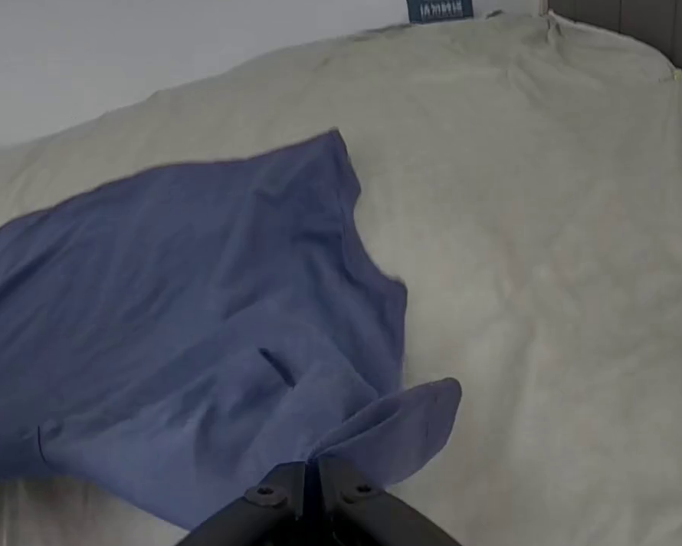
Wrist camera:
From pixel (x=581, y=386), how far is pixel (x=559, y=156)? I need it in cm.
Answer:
Estimated: 28.2 cm.
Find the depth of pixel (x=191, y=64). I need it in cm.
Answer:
It's roughly 99.6 cm from the lens.
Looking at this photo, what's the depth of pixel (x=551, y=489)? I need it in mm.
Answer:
It's 217 mm away.
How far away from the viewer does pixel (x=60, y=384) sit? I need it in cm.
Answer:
That's 32.0 cm.
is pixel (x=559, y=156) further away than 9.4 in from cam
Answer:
Yes
